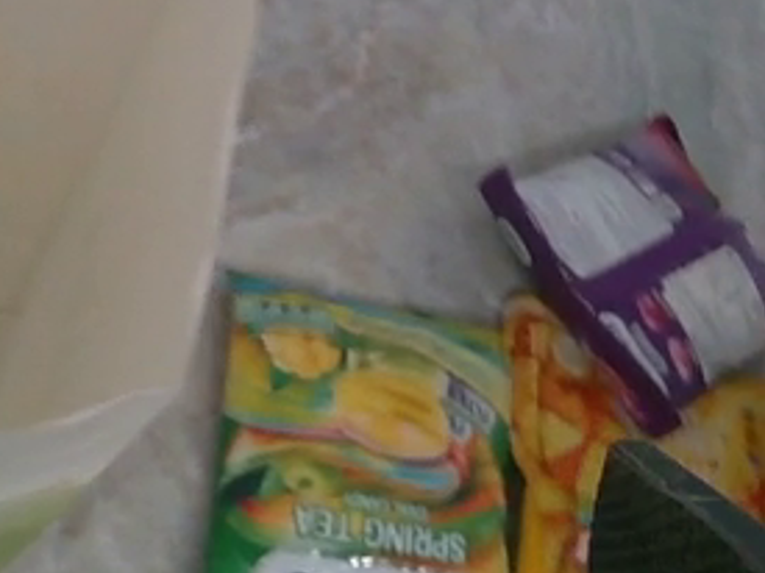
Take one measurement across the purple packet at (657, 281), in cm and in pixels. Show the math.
True span ≈ 11.9 cm
Opposite edges: (572, 160), (722, 374)
Span in pixels = √((722 − 572)² + (374 − 160)²) = 261 px
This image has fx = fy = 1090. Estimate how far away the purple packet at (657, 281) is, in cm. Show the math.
Depth = focal length × true span ÷ span in pixels = 1090 × 11.9 ÷ 261 = 49.7 cm
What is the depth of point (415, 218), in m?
0.520
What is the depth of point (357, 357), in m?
0.438
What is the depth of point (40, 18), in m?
0.283
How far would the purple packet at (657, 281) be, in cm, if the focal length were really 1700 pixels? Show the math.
Depth = focal length × true span ÷ span in pixels = 1700 × 11.9 ÷ 261 = 77.5 cm
